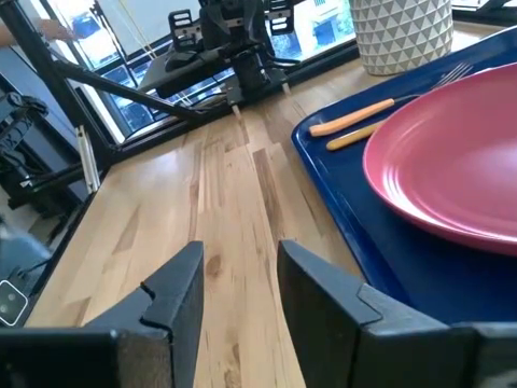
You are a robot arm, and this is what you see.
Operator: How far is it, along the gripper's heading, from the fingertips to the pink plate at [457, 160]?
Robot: 0.210m
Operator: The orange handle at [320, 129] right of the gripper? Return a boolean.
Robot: true
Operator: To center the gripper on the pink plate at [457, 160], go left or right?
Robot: right
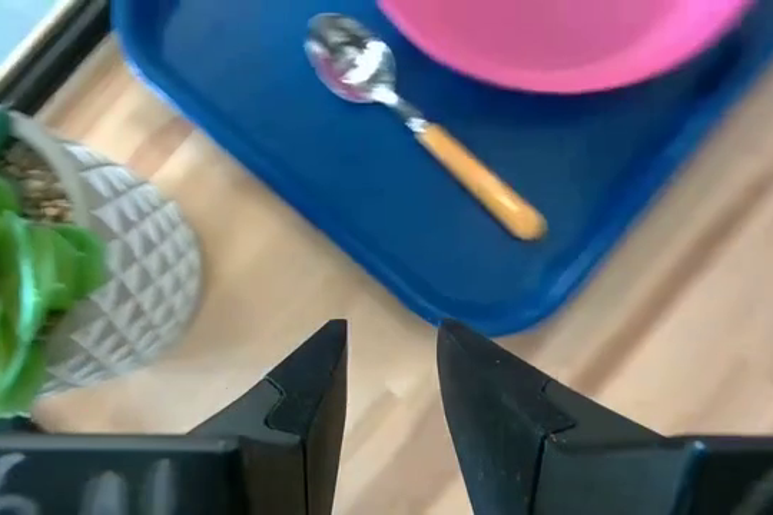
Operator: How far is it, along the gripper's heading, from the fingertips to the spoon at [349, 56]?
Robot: 0.223m
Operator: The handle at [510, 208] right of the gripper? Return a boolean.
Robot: true
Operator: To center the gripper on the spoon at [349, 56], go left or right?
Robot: left
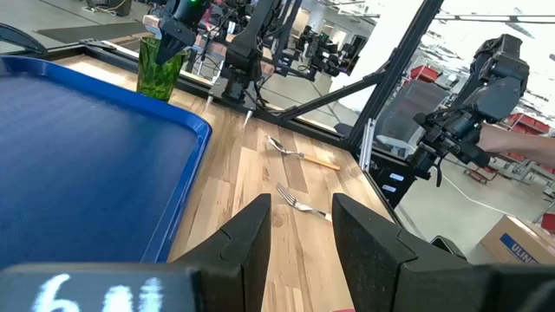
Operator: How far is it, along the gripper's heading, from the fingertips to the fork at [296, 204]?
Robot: 0.309m
